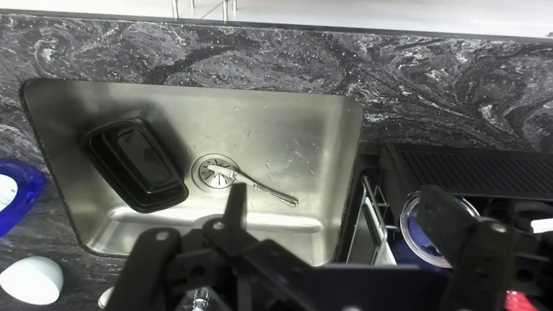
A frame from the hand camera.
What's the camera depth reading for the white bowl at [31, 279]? 641 millimetres
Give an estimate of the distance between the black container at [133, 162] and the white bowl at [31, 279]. 300 millimetres
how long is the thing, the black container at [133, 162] 216 millimetres
